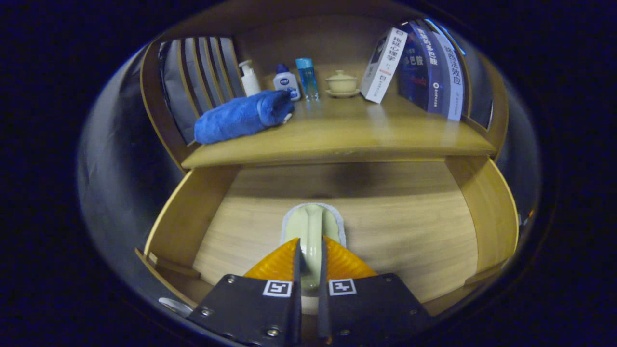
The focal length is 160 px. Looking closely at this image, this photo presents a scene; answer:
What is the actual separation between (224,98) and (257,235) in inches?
14.65

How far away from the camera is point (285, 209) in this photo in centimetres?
25.0

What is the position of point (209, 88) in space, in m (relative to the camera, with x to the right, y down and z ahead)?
(-0.231, -0.239, 0.240)

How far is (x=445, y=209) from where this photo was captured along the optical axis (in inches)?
7.23

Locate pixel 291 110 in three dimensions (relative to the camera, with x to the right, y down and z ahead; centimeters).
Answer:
(-4.0, -16.2, 28.9)

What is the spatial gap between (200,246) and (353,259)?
271 millimetres

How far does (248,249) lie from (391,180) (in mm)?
268

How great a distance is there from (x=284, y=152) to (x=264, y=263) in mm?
130

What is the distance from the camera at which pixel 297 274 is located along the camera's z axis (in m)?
0.080

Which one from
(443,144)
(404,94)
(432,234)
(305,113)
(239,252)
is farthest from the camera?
(404,94)

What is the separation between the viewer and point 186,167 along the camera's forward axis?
0.210 m

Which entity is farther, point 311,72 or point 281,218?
point 311,72

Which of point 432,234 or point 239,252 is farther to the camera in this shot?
point 239,252

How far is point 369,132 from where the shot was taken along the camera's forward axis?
17.9 cm

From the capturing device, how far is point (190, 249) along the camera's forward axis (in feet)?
0.619

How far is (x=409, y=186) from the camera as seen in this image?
23.8 centimetres

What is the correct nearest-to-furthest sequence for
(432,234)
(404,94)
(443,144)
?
(443,144) → (432,234) → (404,94)

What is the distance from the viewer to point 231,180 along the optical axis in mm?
323

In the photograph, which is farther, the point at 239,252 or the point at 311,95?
the point at 311,95

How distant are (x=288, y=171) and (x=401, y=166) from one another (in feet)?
0.762

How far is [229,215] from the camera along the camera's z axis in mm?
259

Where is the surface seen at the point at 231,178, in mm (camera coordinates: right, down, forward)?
(-181, -4, 324)

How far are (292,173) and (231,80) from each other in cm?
35.9
